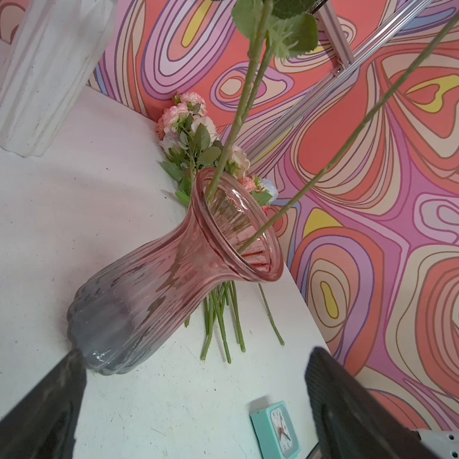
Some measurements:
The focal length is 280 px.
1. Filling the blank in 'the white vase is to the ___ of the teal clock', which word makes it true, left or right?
left
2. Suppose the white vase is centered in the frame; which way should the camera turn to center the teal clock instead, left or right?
right
